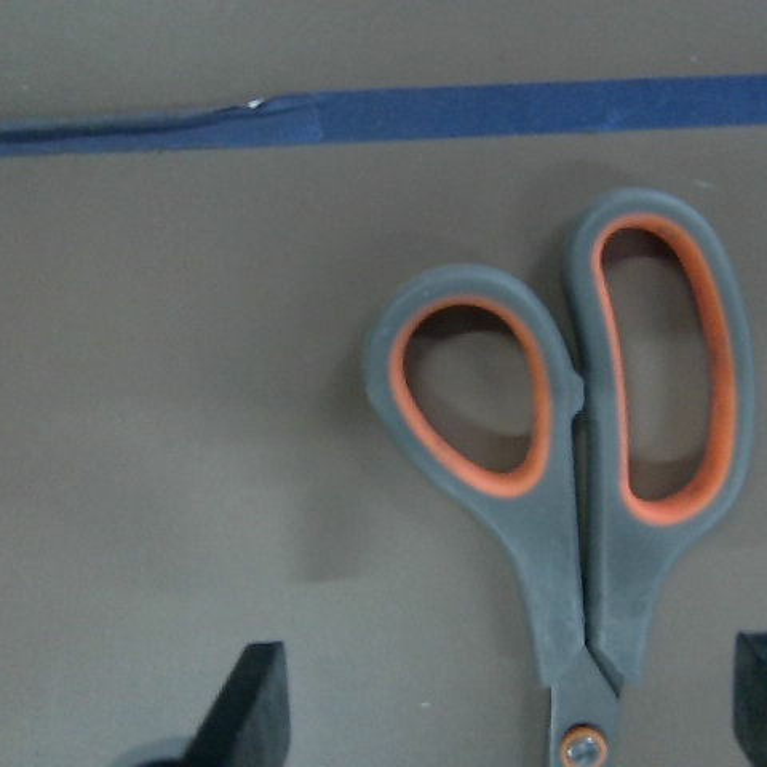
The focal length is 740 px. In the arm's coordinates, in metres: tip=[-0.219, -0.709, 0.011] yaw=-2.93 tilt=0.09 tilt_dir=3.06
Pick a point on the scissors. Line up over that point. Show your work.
Scissors: at (550, 515)
Spot straight below the gripper: (500, 637)
Error right in the image: about 0.009 m
Error up in the image: about 0.032 m
Image right, in the arm's axes = (cos(yaw), sin(yaw)) = (cos(-2.93), sin(-2.93)) = (-0.978, -0.210)
Image up, in the arm's axes = (-sin(yaw), cos(yaw)) = (0.210, -0.978)
Move = error right * image right + error up * image up = 0.009 * (-0.978, -0.210) + 0.032 * (0.210, -0.978) = (-0.002, -0.033) m
Target = tip + move = (-0.219, -0.709) + (-0.002, -0.033) = (-0.221, -0.742) m
Distance to move = sqrt((-0.002)^2 + (-0.033)^2) = 0.033 m
Lined up to begin with (within 0.02 m)? 0.033 >= 0.02, so no
